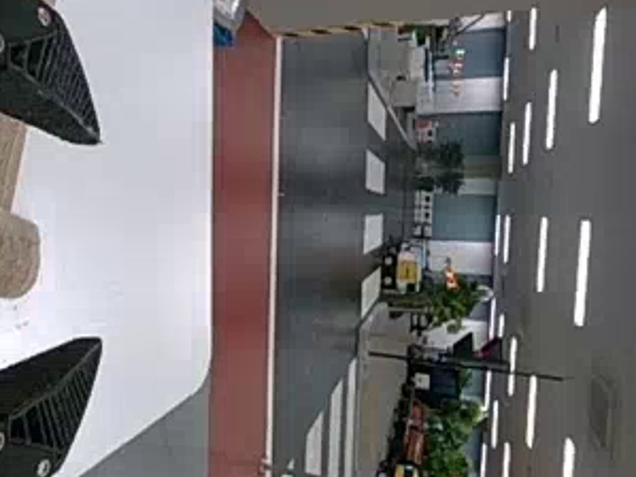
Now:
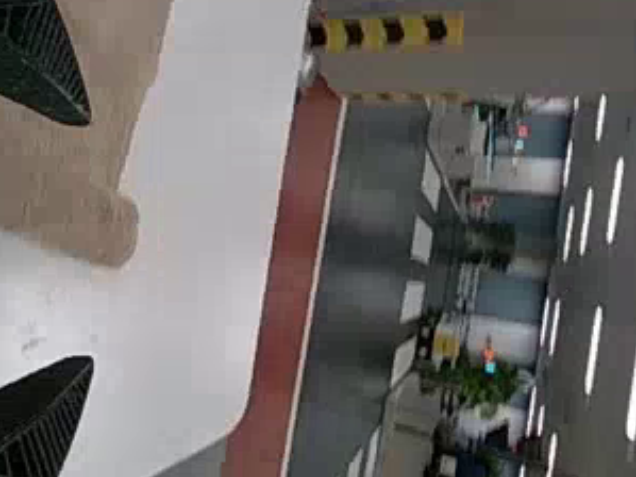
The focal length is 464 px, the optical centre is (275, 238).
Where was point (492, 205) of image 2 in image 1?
[438, 129]
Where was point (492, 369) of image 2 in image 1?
[454, 286]
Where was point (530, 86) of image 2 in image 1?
[461, 3]
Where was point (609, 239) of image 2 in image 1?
[548, 149]
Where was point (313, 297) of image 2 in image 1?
[274, 244]
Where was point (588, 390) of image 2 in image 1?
[540, 294]
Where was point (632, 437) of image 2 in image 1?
[580, 324]
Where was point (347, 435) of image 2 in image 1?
[326, 369]
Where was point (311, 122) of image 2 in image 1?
[247, 66]
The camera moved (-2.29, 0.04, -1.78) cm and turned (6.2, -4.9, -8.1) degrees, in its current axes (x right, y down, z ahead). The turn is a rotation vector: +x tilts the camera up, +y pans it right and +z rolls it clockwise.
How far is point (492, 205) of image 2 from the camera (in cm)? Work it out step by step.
Match in image 1: (438, 129)
Lens distortion: small
Without the rotation = (438, 129) rotated by (-6.2, 4.9, 8.1) degrees = (491, 205)
Parallax in x = 491 - 492 = -1 px, too small to triangulate
Depth by eye ~ 1315.8 cm
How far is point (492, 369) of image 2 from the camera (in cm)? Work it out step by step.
Match in image 1: (454, 286)
Lens distortion: small
Without the rotation = (454, 286) rotated by (-6.2, 4.9, 8.1) degrees = (493, 370)
Parallax in x = 493 - 492 = 1 px, too small to triangulate
Depth by eye ~ 850.5 cm
